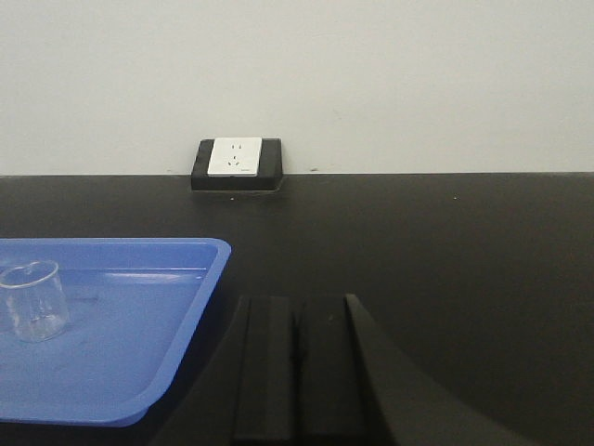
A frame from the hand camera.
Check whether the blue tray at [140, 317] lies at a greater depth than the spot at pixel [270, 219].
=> no
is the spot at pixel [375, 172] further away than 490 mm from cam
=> yes
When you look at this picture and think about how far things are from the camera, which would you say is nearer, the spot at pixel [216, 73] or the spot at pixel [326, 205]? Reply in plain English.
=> Of the spot at pixel [216, 73] and the spot at pixel [326, 205], the camera is closer to the spot at pixel [326, 205].
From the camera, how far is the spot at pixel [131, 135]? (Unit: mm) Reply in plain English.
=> From where the picture was taken, the spot at pixel [131, 135] is about 858 mm away.
